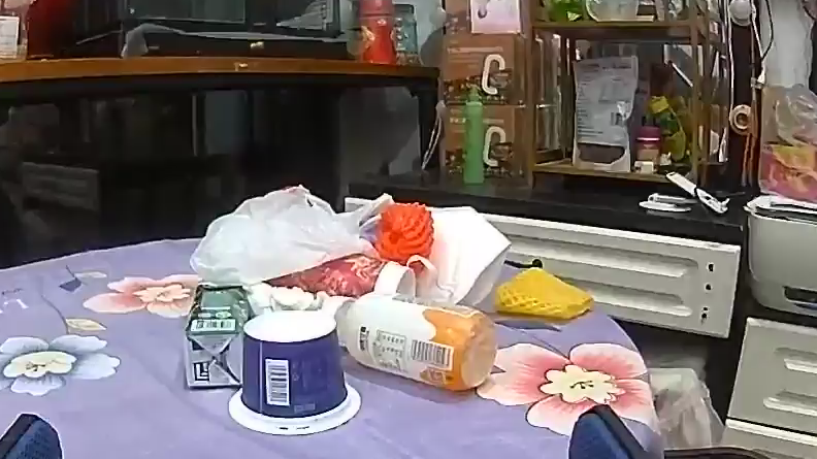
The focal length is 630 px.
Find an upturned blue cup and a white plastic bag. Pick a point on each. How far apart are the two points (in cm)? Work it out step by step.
Upturned blue cup: pixel (294, 374), depth ≈ 40.2 cm
White plastic bag: pixel (284, 234), depth ≈ 57.2 cm
Gap in the image plane ≈ 9.2 cm
Depth gap = 57.2 − 40.2 = 17.0 cm
Total distance = √(gap in the image plane² + depth gap²) = √(9.2² + 17.0²) = 19.3 cm
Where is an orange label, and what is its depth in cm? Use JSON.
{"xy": [423, 343], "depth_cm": 43.9}
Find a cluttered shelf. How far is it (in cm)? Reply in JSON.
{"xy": [46, 74], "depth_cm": 82.7}
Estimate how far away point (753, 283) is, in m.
0.799
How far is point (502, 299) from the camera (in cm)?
59.4
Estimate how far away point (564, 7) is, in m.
1.120
